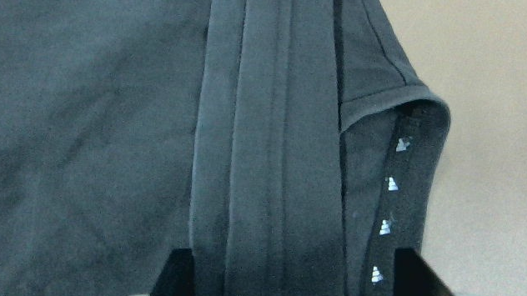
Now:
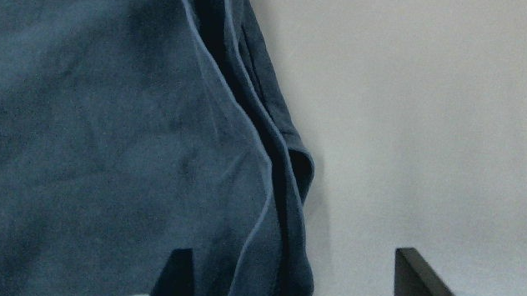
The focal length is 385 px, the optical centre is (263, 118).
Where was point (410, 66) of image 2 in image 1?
out of view
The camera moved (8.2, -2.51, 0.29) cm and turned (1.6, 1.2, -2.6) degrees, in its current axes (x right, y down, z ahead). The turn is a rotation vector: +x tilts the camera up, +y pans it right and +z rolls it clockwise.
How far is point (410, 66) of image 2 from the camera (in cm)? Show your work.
Match in image 1: out of view, so can't triangulate
Estimated depth ~ 25.2 cm
